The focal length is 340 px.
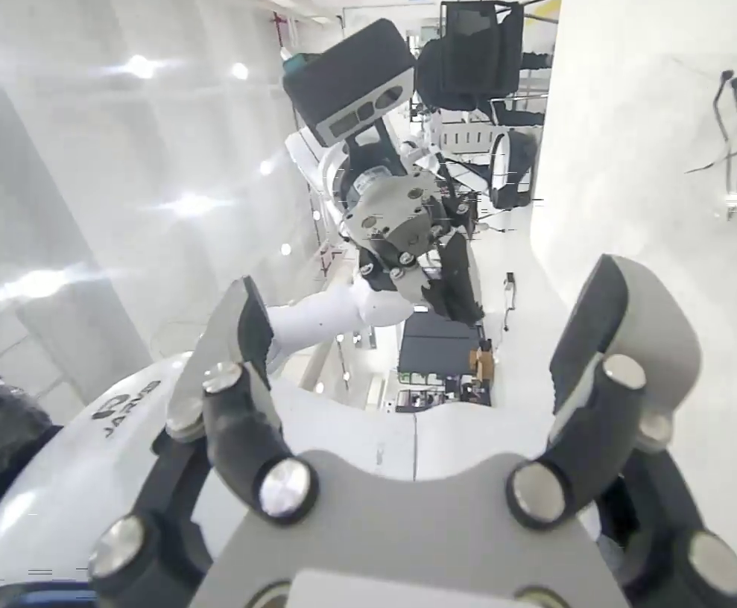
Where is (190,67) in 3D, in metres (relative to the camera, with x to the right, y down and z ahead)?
(-2.685, -3.648, 5.008)

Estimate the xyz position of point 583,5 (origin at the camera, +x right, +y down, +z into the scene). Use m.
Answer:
(0.290, -0.404, 0.357)

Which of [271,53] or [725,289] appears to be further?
[271,53]

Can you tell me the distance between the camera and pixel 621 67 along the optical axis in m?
0.285

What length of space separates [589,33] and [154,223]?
5.926 m

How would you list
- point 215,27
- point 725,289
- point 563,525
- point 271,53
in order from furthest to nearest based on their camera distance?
1. point 271,53
2. point 215,27
3. point 725,289
4. point 563,525

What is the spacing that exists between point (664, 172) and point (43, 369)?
19.646 feet

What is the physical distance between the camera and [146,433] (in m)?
0.414

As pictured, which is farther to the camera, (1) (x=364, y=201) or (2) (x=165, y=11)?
(2) (x=165, y=11)

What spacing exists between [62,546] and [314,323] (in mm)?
304

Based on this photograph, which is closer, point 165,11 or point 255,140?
point 165,11

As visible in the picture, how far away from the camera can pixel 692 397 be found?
22.8 cm

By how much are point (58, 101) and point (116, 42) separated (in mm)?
1082

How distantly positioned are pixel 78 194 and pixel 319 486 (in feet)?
19.029

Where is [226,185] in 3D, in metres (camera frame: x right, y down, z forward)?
(-2.390, -2.104, 5.863)

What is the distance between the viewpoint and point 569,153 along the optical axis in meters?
0.417

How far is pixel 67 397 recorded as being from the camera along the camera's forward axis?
4.944 m

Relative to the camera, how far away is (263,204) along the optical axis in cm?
651.0

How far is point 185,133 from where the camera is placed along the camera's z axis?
16.984 ft

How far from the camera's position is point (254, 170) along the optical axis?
6206mm

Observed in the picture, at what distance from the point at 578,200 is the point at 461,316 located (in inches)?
13.62

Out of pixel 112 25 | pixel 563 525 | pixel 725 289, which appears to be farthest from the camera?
pixel 112 25

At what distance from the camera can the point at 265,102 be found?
239.57 inches
